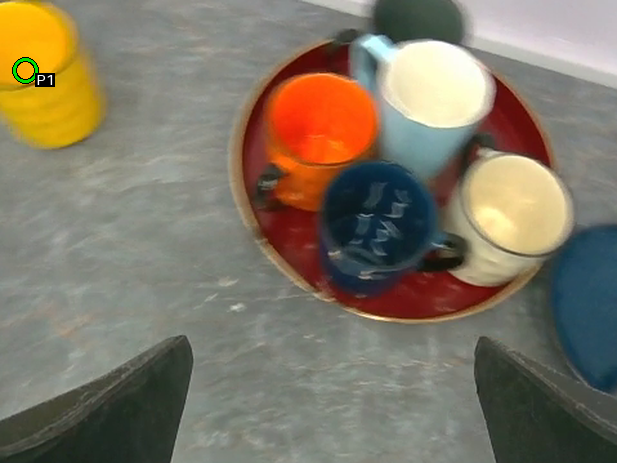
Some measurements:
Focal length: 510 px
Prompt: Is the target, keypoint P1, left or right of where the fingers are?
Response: left

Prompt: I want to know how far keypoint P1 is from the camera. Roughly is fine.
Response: 44 cm

